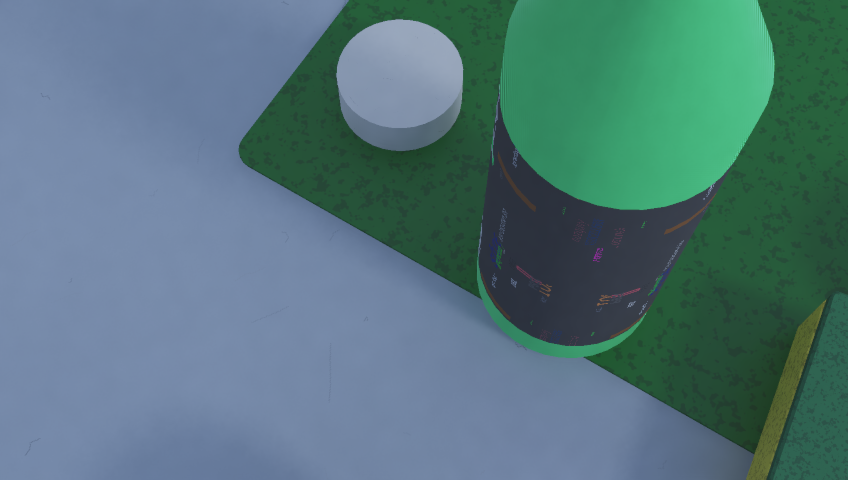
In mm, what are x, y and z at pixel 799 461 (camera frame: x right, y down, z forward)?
(123, 73, 351)

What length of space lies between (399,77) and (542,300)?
0.123 metres

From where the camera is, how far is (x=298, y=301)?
1.363 ft

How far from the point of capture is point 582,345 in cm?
39.1

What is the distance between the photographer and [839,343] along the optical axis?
0.367m

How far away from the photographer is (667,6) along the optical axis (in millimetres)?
234

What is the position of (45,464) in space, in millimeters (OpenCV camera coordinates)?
(-138, 82, 390)

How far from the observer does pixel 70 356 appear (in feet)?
1.333

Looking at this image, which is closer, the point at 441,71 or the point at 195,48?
the point at 441,71

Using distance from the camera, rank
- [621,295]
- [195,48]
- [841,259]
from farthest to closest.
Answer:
1. [195,48]
2. [841,259]
3. [621,295]

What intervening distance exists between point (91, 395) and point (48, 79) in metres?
0.142

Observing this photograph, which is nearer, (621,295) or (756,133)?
(621,295)

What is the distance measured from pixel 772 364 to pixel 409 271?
0.142 meters

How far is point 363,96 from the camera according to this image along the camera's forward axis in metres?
0.428

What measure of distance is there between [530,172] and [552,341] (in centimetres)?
11.5

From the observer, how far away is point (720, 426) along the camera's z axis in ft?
1.295

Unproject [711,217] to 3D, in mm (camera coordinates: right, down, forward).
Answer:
(115, -9, 428)

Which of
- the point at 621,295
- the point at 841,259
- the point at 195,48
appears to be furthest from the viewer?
the point at 195,48

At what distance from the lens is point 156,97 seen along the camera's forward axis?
0.451 meters

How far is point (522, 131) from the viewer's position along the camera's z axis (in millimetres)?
279

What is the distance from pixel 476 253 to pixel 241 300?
93mm

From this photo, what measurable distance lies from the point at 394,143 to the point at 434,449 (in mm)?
124

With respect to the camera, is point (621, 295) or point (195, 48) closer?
point (621, 295)
